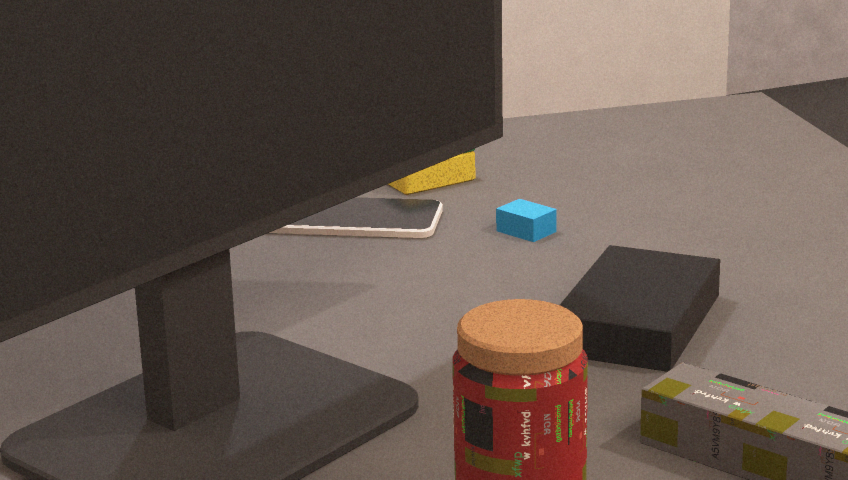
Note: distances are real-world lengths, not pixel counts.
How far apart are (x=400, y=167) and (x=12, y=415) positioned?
0.295 meters

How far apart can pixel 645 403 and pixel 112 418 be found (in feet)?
1.068

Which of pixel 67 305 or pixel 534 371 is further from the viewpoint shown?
pixel 67 305

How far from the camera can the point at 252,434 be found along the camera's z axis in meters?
1.036

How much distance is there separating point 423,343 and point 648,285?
16.0cm

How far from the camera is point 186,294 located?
102.5 cm

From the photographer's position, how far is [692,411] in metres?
1.001

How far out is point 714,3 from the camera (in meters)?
2.615

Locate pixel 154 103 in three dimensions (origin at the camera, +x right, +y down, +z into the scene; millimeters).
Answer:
(-150, -76, 958)

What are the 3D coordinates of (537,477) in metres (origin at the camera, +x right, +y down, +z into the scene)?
(0.056, 0.118, 0.853)

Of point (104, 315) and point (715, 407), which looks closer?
point (715, 407)

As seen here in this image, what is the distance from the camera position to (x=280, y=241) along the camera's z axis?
1.357 meters

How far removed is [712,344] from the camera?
116.1cm

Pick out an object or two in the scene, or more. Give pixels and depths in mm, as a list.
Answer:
- box (643,305): 1152 mm
- jar (520,393): 835 mm

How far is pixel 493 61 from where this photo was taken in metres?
1.187

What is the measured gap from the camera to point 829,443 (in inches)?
37.45

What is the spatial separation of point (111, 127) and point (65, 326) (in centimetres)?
31.4

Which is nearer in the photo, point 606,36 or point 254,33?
point 254,33
